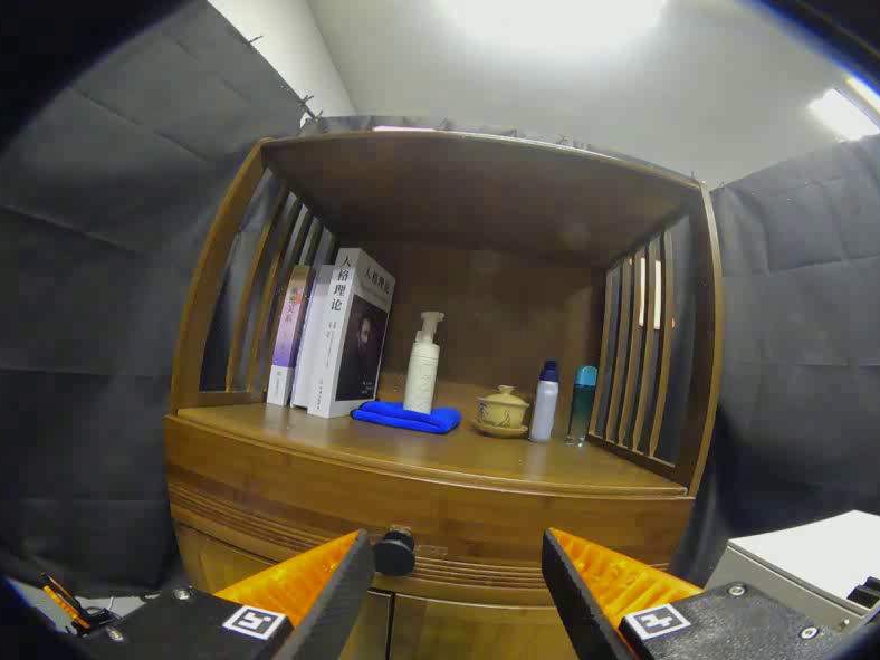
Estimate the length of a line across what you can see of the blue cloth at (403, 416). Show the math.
True size ≈ 14.9 cm
Edges: (352, 412), (458, 422)
Apparent size = sqrt((458 - 352)^2 + (422 - 412)^2) = 106 px
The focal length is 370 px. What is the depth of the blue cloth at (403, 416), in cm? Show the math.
Depth = focal length * true size / apparent size = 370 * 14.9 / 106 = 52.0 cm
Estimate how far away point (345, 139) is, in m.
0.32
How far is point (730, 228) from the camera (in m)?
0.96
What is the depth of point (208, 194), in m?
0.76
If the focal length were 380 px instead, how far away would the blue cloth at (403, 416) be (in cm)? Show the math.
Depth = focal length * true size / apparent size = 380 * 14.9 / 106 = 53.4 cm
